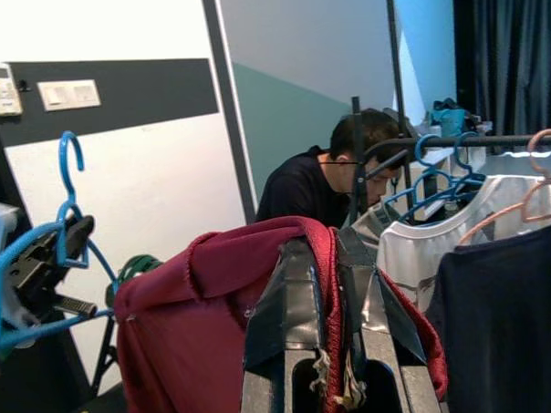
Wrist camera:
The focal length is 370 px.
1. Give me the range from the camera to the white shirt at pixel column 428, row 249. (in meters) A rough figure will do. Number only.
0.56
2. What's the z-distance of the person at pixel column 327, row 180 from the camera, in meters? A rough figure will do. Number only.
1.01
3. Which one is more distant from the lens: the spot at column 77, row 102 or the spot at column 439, row 320?
spot at column 77, row 102
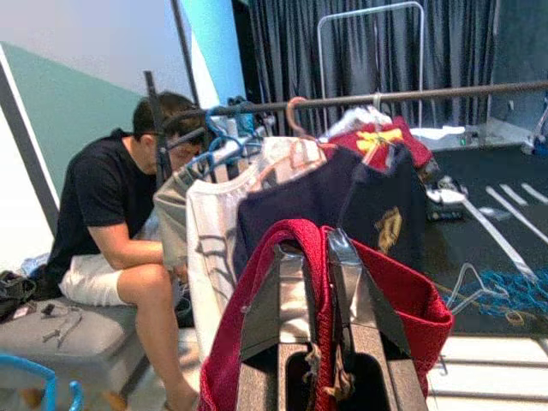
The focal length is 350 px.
4. Give me the range from the camera to the spot at column 291, row 300. (in meters) A rough figure will do. Number only.
0.07
5. What's the z-distance of the person at pixel column 107, row 218 from the camera, in meters? A rough figure will do. Number only.
0.92
6. Which one is more distant from the lens: the spot at column 15, row 291 or the spot at column 62, row 345?
spot at column 15, row 291
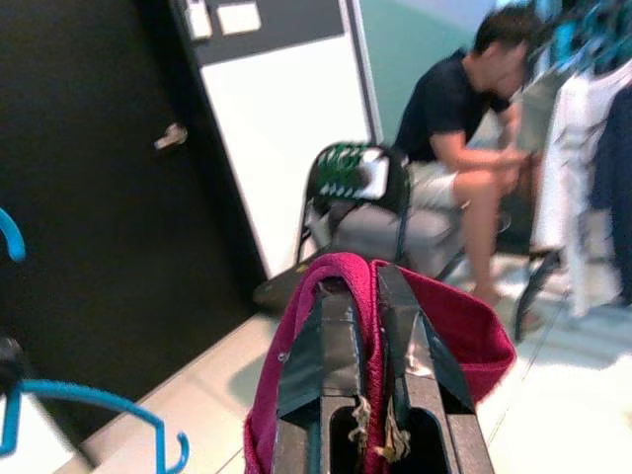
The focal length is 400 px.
7. Give me the range from the camera to the spot at column 451, row 194. (in meters) A rough figure will do. Number only.
1.40
8. What's the z-distance of the spot at column 564, row 136 from the camera, in meters? A rough figure will do. Number only.
0.98
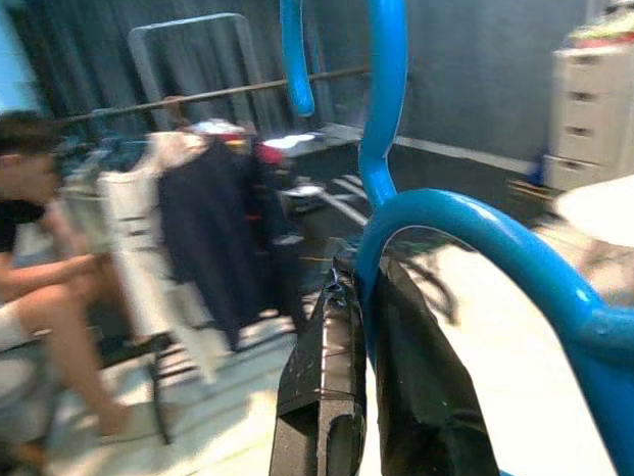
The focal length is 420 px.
9. Give me the range from the camera to the spot at column 230, row 272. (in meters) A rough figure will do. Number only.
1.03
10. What's the z-distance of the spot at column 433, row 327 from the camera, in meters? A rough figure will do. Number only.
0.08
